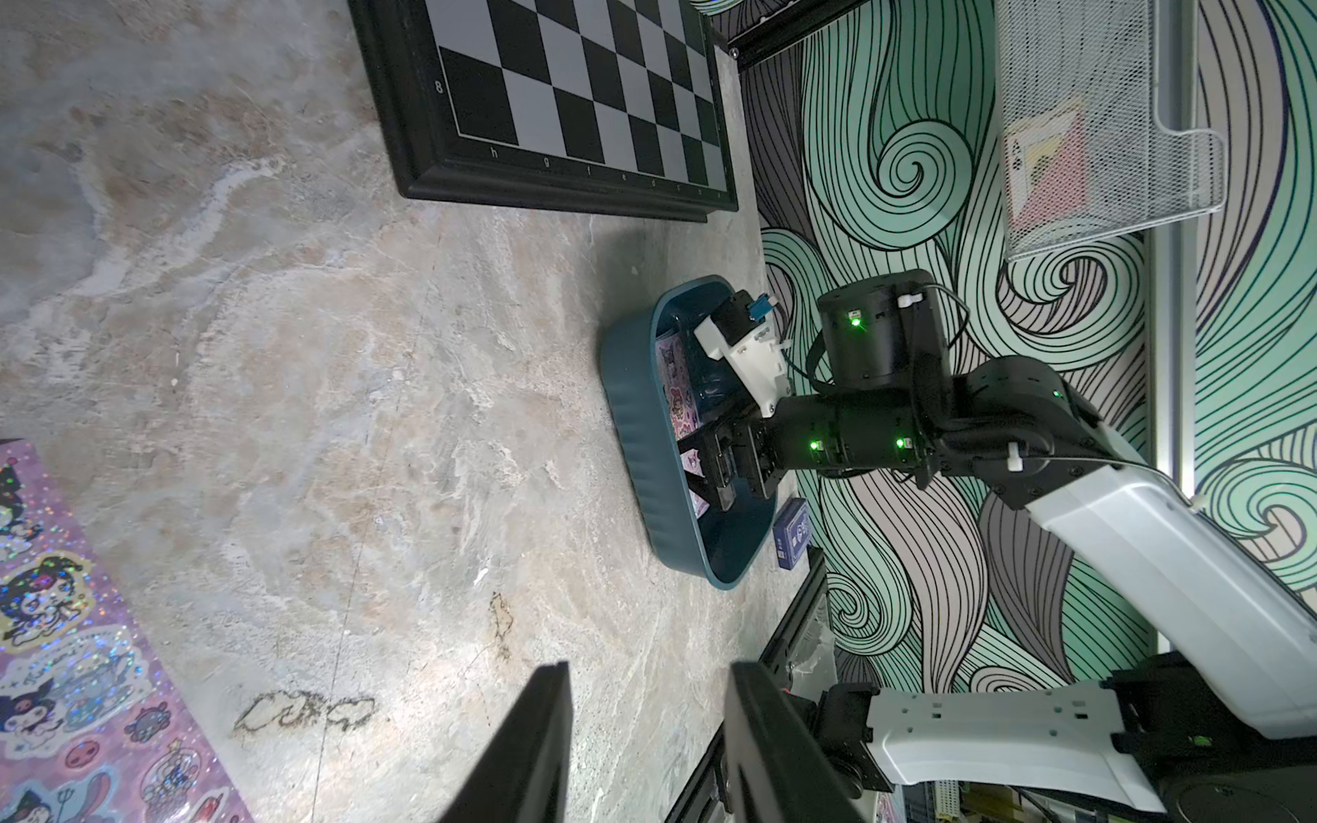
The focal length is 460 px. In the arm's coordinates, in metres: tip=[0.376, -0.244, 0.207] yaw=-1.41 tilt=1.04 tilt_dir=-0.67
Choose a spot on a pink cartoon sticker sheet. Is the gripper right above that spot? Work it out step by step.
Pink cartoon sticker sheet: at (107, 756)
Spot straight below the gripper: (320, 576)
Gap right in the image ≈ -0.060 m
Gap up in the image ≈ -0.051 m
Image right, in the arm's axes = (cos(yaw), sin(yaw)) = (cos(-1.41), sin(-1.41)) = (0.160, -0.987)
Image up, in the arm's axes = (-sin(yaw), cos(yaw)) = (0.987, 0.160)
Move = gap right · image right + gap up · image up = -0.060 · (0.160, -0.987) + (-0.051) · (0.987, 0.160) = (-0.060, 0.051) m
Target = tip + move = (0.376, -0.244) + (-0.060, 0.051) = (0.316, -0.193) m
Distance to move = √((-0.060)² + 0.051²) = 0.079 m
Lined up (within 0.02 m)? 0.079 ≥ 0.02, so no
